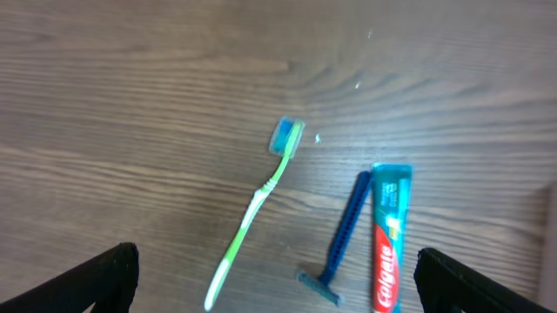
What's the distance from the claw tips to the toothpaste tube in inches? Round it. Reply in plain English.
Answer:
7 inches from the fingertips.
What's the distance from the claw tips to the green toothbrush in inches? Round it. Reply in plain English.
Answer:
7 inches from the fingertips.
